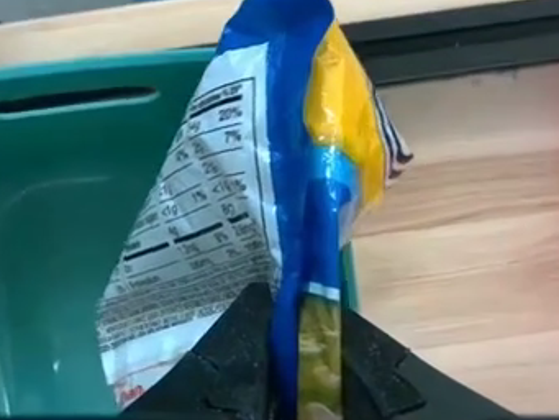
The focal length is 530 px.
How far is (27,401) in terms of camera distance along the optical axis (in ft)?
0.637

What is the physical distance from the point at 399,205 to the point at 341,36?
0.410ft

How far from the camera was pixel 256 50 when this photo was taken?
0.089 metres

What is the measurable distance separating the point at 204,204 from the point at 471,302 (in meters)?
0.144

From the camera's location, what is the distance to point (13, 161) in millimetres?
175

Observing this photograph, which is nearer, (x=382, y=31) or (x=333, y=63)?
(x=333, y=63)

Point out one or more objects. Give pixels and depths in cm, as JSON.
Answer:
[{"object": "yellow-and-blue noodle packet", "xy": [305, 159], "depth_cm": 8.0}]

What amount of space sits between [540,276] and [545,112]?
0.061 meters

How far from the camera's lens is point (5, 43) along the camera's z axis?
18.9 cm

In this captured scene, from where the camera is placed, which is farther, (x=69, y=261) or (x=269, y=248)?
(x=69, y=261)

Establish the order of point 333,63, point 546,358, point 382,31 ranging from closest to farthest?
1. point 333,63
2. point 382,31
3. point 546,358

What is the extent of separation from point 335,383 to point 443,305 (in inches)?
5.64

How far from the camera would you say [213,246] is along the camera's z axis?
0.314 ft

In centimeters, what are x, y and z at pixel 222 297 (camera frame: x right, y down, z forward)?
(-1.1, 1.7, 10.1)

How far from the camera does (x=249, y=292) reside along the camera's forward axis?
0.320 feet

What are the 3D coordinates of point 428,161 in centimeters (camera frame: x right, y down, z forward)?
(5.5, -1.8, 20.3)

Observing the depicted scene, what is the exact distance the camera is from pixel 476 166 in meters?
0.204

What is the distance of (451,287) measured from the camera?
20.4 centimetres
